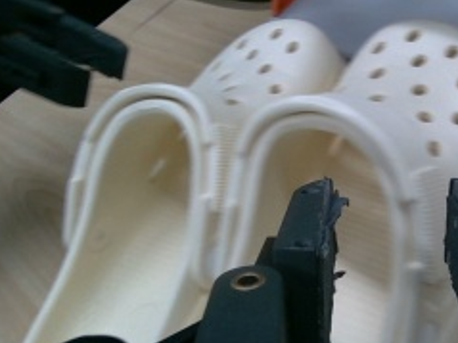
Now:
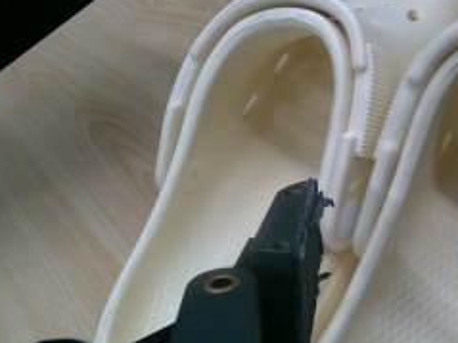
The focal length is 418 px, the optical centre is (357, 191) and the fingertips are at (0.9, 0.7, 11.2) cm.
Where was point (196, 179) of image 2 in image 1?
[103, 238]
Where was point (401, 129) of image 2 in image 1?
[239, 189]
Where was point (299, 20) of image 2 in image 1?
[163, 109]
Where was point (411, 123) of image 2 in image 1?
[245, 184]
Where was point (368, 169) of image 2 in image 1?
[220, 222]
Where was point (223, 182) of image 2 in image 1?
[131, 238]
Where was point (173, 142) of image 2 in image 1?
[77, 210]
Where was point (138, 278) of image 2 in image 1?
[51, 327]
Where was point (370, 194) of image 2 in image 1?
[222, 241]
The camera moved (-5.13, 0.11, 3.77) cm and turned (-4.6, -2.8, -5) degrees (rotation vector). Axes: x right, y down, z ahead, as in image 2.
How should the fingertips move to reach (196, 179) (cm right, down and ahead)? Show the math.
Match in image 1: (103, 238)
Lens distortion: small
Corrected for the turn = (103, 238) rotated by (4.6, 2.8, 5) degrees = (129, 183)
Disparity in x = 129 − 196 = -67 px
Pixels from centre = 129 − 357 = -228 px
Depth = (focal length × move right − pixels from centre × move ahead) ÷ disparity = (418 × (-5.13) − (-228) × 3.77) ÷ (-67) = (-2144.34 − (-859.56)) ÷ (-67) = -1284.78 ÷ (-67) = 19.2 cm
Right of the camera = (x − centre x) × depth ÷ focal length = (196 − 357) × 19.2 ÷ 418 = -7.4 cm
Down from the camera = (y − centre y) × depth ÷ focal length = (179 − 191) × 19.2 ÷ 418 = -0.6 cm
From the fingertips = (right, down, depth) − fingertips = (-7.4, -0.6, 19.2) − (0.9, 0.7, 11.2) = (-8.3, -1.3, 8.0) cm
Is that point where the fingertips would close? no
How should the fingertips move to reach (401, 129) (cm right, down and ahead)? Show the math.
Match in image 1: (239, 189)
Lens distortion: small
Corrected for the turn = (239, 189) rotated by (4.6, 2.8, 5) degrees = (262, 146)
Disparity in x = 262 − 401 = -139 px
Pixels from centre = 262 − 357 = -95 px
Depth = (focal length × move right − pixels from centre × move ahead) ÷ disparity = (418 × (-5.13) − (-95) × 3.77) ÷ (-139) = (-2144.34 − (-358.15)) ÷ (-139) = -1786.19 ÷ (-139) = 12.9 cm
Right of the camera = (x − centre x) × depth ÷ focal length = (401 − 357) × 12.9 ÷ 418 = 1.4 cm
Down from the camera = (y − centre y) × depth ÷ focal length = (129 − 191) × 12.9 ÷ 418 = -1.9 cm
From the fingertips = (right, down, depth) − fingertips = (1.4, -1.9, 12.9) − (0.9, 0.7, 11.2) = (0.5, -2.6, 1.7) cm
Is that point where the fingertips would close? no
